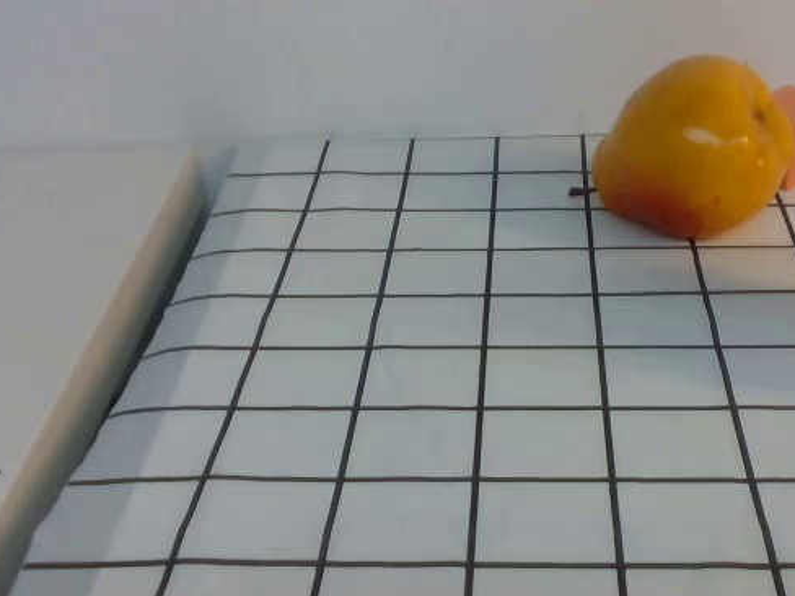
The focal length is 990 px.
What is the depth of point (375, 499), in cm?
34.1
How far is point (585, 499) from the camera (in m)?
0.34
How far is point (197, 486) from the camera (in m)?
0.35
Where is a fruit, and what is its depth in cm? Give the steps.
Pixel: (698, 150)
Endpoints: (626, 103), (770, 198)
Apparent size = √((770 − 626)² + (198 − 103)²) = 173 px
Physical size ≈ 8.0 cm
Distance = focal length × physical size ÷ apparent size = 990 × 8.0 ÷ 173 = 45.8 cm
